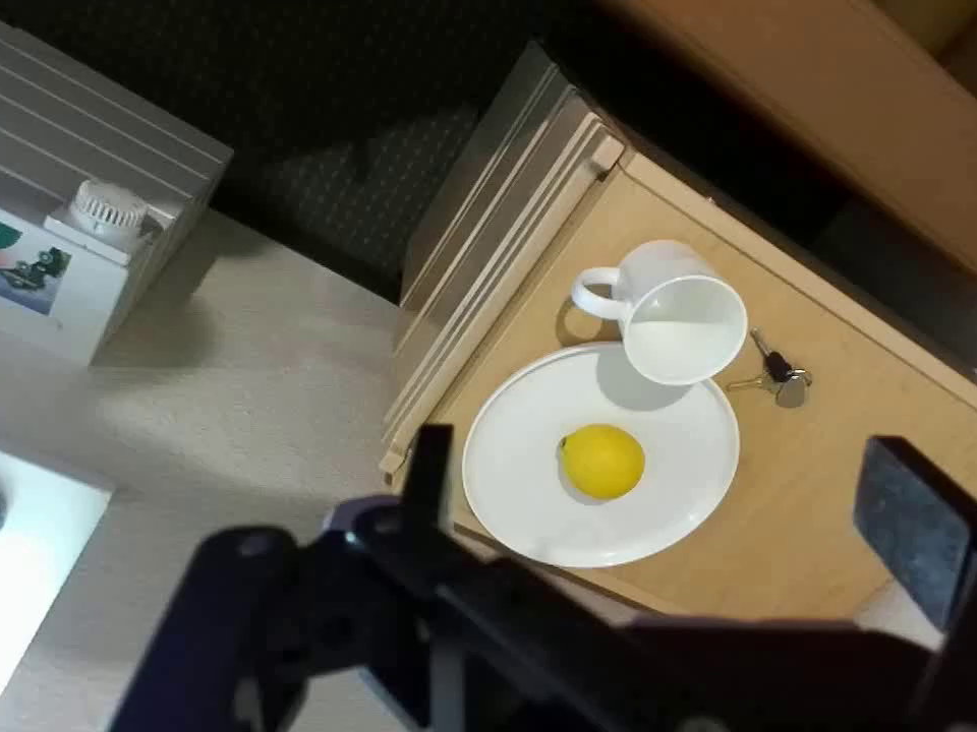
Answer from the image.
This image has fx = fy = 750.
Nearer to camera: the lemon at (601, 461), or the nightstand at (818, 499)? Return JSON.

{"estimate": "lemon"}

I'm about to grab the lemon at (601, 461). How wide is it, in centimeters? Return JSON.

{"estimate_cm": 7.6}

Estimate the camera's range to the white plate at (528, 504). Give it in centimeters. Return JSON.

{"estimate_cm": 74.6}

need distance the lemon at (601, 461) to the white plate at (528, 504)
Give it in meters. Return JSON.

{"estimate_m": 0.120}

